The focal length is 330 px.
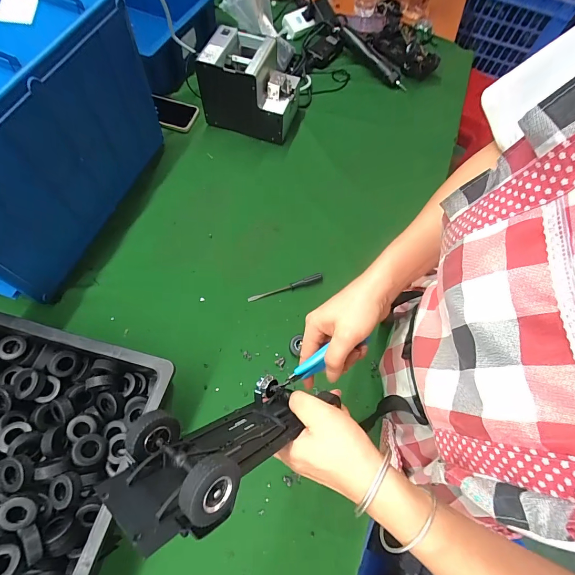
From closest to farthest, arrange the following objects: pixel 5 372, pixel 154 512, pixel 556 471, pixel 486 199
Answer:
pixel 556 471, pixel 154 512, pixel 486 199, pixel 5 372

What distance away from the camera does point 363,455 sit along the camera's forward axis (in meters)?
0.258

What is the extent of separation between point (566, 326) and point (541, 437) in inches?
2.41

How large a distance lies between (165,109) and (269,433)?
2.665 feet

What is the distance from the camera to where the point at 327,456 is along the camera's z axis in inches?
10.34

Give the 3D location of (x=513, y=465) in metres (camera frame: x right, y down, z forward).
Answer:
(0.133, 0.104, 0.191)

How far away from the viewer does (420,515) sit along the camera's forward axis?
0.240 metres

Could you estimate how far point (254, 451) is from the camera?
25.5cm

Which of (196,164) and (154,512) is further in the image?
(196,164)

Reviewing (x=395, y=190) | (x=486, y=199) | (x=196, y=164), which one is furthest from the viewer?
(x=395, y=190)

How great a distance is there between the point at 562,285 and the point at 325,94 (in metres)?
0.816

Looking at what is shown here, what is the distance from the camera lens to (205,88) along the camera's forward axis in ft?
2.209

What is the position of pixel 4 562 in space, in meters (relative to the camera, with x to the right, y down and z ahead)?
(-0.310, 0.301, 0.358)

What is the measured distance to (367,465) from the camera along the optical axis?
25.4 centimetres

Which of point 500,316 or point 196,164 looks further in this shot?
point 196,164

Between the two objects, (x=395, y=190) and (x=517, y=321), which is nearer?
(x=517, y=321)

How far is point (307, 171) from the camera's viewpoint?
0.828 metres

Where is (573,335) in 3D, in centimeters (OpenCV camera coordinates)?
(15.4, 2.6, 17.5)

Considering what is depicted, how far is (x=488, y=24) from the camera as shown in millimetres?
1359

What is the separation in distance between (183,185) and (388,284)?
1.692 ft

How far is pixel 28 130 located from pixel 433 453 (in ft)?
2.051

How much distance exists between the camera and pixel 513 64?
56.95 inches

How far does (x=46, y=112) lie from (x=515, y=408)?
587 mm
